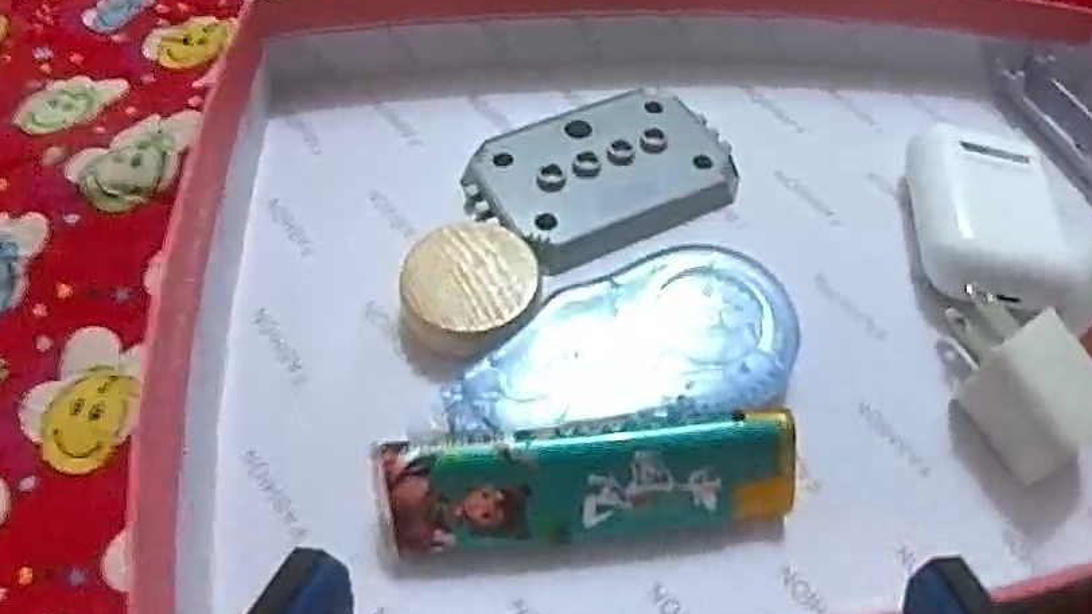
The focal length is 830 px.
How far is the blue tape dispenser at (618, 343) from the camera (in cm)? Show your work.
Actual size ≈ 7.2 cm
Endpoints: (466, 368), (794, 315)
Size in the image = √((794 - 466)² + (368 - 315)²) = 332 px
Distance = focal length × actual size / size in the image = 830 × 7.2 / 332 = 18.0 cm
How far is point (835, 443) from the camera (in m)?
0.174
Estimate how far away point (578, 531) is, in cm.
15.1
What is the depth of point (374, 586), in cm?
14.9
